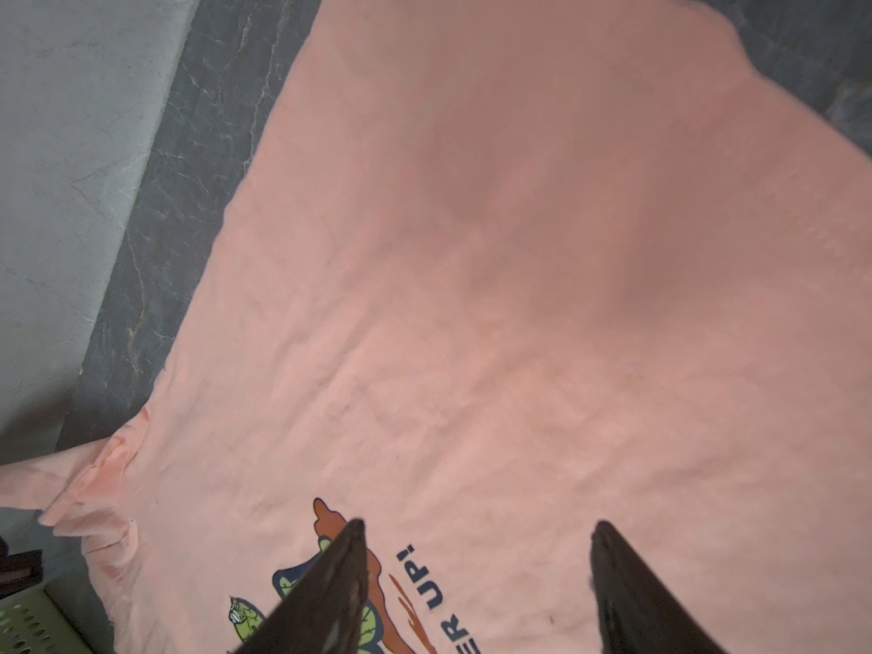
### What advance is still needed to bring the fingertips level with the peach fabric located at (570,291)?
7.1 cm or so.

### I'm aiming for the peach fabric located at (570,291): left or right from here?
Right, judging by the image.

